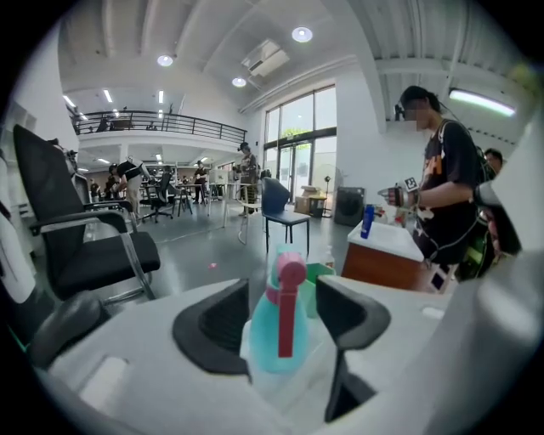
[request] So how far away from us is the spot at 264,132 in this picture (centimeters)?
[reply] 478.0 cm
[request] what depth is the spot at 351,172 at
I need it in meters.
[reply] 2.888 m
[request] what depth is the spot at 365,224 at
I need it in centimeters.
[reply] 61.0 cm
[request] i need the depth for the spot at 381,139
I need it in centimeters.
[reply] 224.8 cm
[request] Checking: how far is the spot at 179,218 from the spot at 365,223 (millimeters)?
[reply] 2960 mm
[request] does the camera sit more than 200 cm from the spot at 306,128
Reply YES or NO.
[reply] YES
